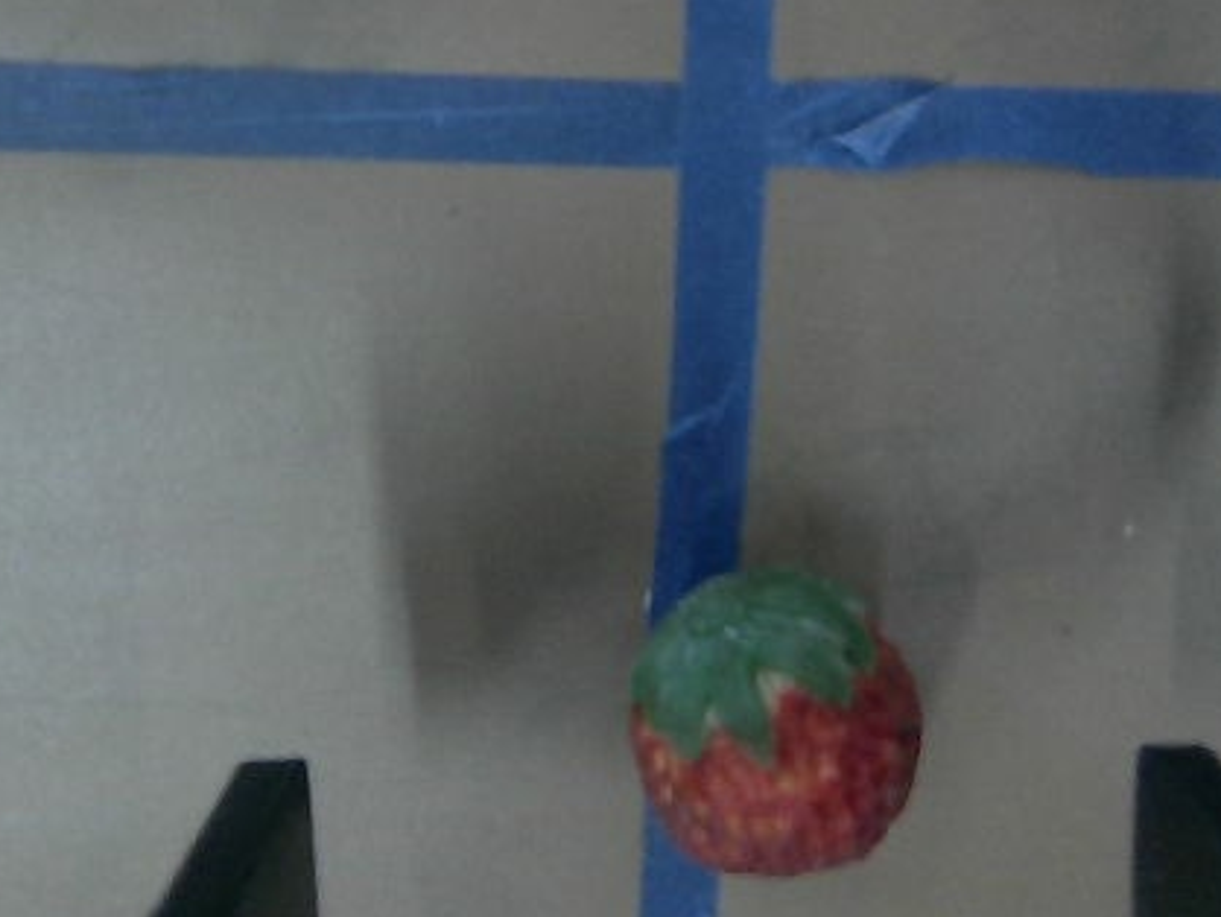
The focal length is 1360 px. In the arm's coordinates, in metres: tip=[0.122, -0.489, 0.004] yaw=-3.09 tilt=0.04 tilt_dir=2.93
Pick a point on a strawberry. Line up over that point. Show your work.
Strawberry: at (772, 693)
Going straight down, the gripper lands at: (714, 784)
Offset right in the picture ~ 0.004 m
Offset up in the picture ~ 0.019 m
Picture right, in the arm's axes = (cos(yaw), sin(yaw)) = (cos(-3.09), sin(-3.09)) = (-0.999, -0.052)
Picture up, in the arm's axes = (-sin(yaw), cos(yaw)) = (0.052, -0.999)
Move = offset right * picture right + offset up * picture up = 0.004 * (-0.999, -0.052) + 0.019 * (0.052, -0.999) = (-0.003, -0.019) m
Goal = tip + move = (0.122, -0.489) + (-0.003, -0.019) = (0.119, -0.508) m
Distance to move = sqrt((-0.003)**2 + (-0.019)**2) = 0.019 m
Lined up before moving (within 0.02 m)? 0.019 < 0.02, so yes
